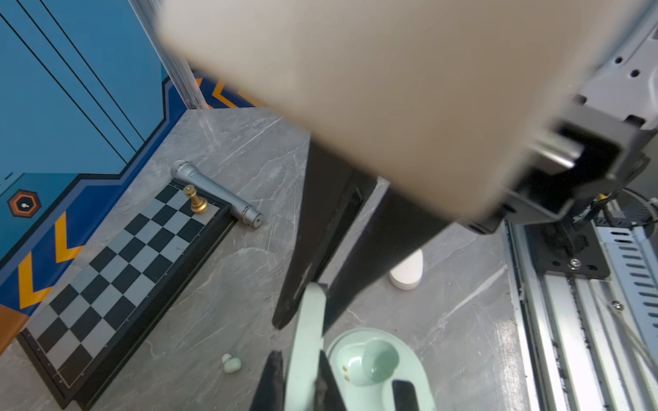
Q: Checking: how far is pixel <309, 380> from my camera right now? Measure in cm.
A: 7.9
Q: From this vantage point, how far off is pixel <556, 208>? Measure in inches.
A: 3.7
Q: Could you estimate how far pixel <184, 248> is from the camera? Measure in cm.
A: 42.5
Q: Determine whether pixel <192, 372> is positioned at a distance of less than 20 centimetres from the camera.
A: no
